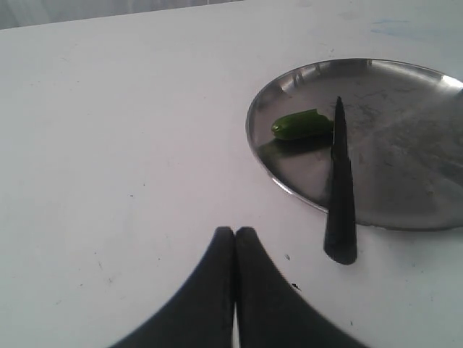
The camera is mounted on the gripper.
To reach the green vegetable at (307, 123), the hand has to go right.
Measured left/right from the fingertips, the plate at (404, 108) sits 0.185 metres right.
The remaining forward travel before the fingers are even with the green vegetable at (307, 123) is 0.235 metres.
